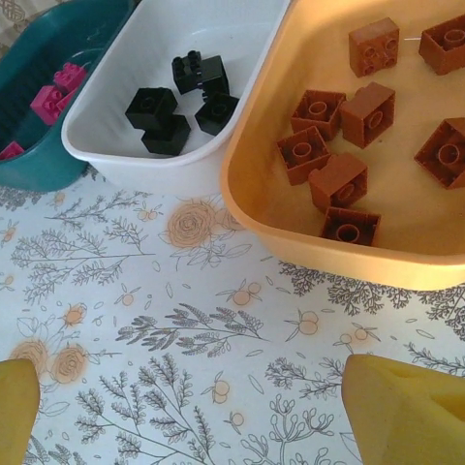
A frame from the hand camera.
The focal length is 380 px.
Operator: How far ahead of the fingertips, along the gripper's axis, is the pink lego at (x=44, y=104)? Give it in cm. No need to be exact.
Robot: around 37 cm
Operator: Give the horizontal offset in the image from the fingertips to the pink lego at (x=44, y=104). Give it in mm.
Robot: 157 mm left
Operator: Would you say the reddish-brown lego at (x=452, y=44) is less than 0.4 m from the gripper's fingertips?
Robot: yes
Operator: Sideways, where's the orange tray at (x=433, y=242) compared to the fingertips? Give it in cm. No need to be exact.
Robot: 15 cm right
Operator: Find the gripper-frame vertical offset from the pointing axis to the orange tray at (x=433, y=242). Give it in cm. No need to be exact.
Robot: 3 cm down
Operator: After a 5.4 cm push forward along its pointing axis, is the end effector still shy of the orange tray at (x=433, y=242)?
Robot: yes
